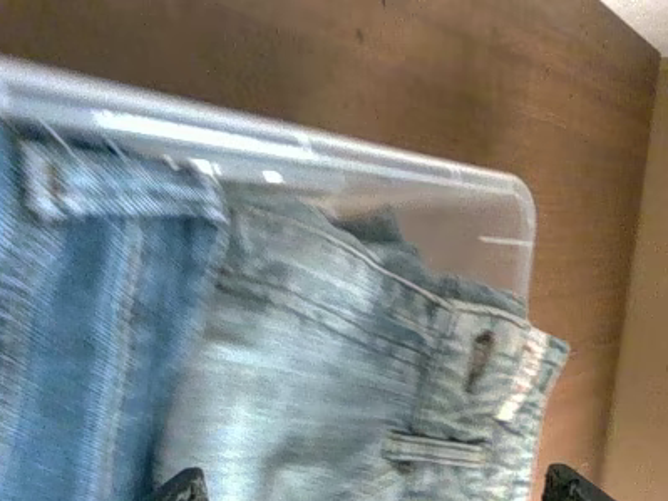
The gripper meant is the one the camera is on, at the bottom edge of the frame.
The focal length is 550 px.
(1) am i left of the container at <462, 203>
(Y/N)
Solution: Y
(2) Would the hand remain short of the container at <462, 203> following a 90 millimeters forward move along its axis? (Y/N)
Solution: Y
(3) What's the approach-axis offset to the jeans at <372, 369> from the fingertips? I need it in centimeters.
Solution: 14.3 centimeters
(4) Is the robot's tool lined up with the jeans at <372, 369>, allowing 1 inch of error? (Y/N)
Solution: N
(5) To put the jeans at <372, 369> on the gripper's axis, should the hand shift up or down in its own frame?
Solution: down
